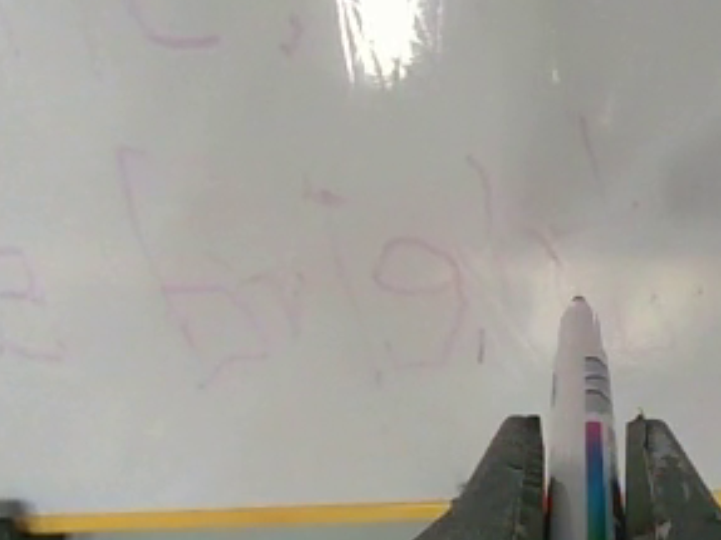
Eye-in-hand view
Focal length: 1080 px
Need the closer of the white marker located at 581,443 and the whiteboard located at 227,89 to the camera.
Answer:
The white marker.
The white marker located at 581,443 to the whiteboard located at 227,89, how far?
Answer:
19.2 centimeters.
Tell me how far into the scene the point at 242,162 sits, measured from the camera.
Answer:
30.5 centimeters.
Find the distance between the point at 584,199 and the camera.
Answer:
28.3 centimeters.
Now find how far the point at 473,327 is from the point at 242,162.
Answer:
7.7 centimeters.
